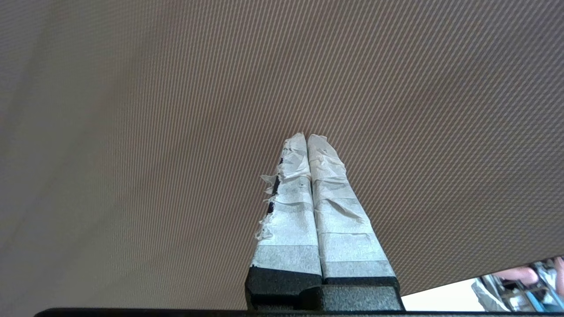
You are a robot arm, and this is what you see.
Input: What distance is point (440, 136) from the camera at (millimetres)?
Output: Around 108 mm.
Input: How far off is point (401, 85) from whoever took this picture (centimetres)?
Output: Around 10.7 cm.
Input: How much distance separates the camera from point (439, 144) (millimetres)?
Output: Around 109 mm.
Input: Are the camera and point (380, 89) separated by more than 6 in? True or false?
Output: False.
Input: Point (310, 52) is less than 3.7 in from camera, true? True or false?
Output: False.
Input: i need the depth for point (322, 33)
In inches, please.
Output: Around 4.4 in.
